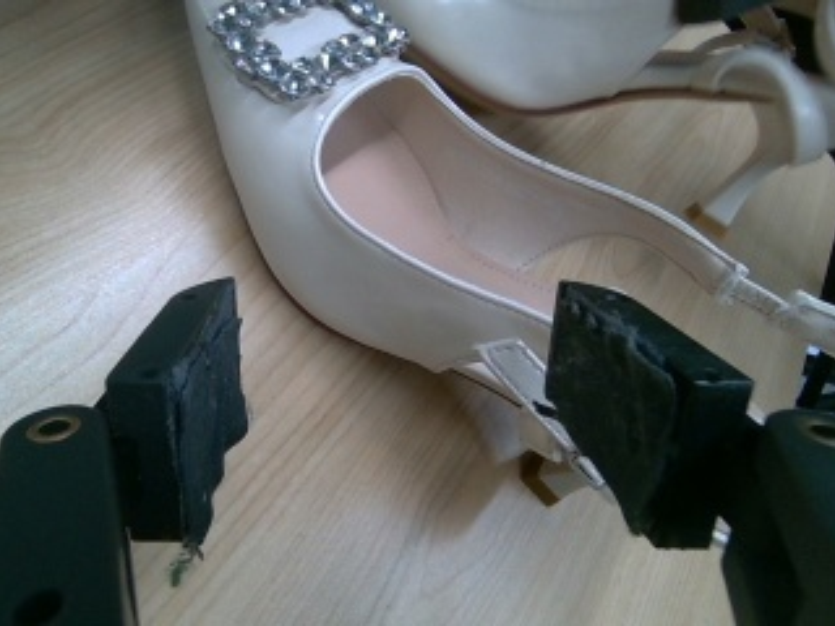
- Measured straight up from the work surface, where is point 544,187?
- 2.1 in
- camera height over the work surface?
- 6.2 in
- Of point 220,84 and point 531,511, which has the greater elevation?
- point 220,84
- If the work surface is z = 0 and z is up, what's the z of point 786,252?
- 0.0 in
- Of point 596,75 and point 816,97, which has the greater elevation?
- point 816,97
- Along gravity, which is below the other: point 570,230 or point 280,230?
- point 280,230
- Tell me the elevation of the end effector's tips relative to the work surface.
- 2.6 in
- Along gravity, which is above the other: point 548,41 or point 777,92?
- point 777,92
